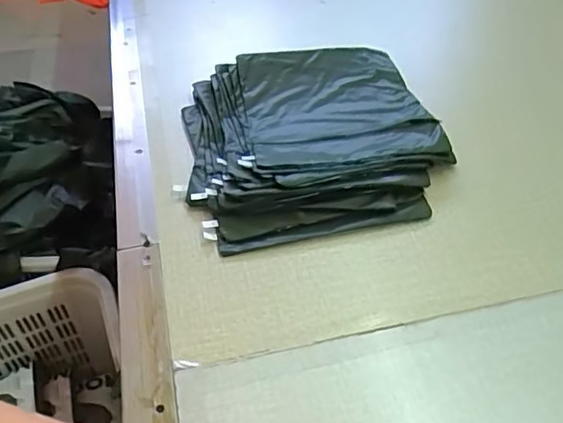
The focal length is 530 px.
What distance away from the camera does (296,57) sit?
0.878m

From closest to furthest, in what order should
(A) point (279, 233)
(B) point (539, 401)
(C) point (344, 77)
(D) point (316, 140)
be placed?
(B) point (539, 401), (A) point (279, 233), (D) point (316, 140), (C) point (344, 77)

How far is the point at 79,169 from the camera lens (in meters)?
1.211

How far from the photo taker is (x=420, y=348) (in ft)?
1.762

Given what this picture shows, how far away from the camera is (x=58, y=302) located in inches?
43.62

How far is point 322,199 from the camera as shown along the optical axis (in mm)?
664

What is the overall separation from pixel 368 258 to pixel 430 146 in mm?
199

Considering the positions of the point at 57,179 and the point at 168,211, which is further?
the point at 57,179

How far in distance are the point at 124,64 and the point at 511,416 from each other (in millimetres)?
760

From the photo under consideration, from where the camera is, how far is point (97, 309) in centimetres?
114.8

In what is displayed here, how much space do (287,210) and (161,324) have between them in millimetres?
205

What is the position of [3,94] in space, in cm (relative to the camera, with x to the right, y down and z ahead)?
(-71.9, -30.4, 136.9)

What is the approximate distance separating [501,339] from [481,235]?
0.503 feet

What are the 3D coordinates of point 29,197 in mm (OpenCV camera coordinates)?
(-550, -31, 1156)

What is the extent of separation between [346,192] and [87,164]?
0.758 metres

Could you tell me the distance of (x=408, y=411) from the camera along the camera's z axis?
1.605 ft

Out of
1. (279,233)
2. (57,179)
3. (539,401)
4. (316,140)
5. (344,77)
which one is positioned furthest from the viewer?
(57,179)

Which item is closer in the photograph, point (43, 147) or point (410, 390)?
point (410, 390)

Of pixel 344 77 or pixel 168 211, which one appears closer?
pixel 168 211

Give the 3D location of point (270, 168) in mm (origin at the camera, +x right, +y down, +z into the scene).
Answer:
(-14, -54, 674)

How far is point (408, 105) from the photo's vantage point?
802 mm

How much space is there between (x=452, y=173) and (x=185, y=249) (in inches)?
14.85

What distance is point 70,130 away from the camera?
1.307 m
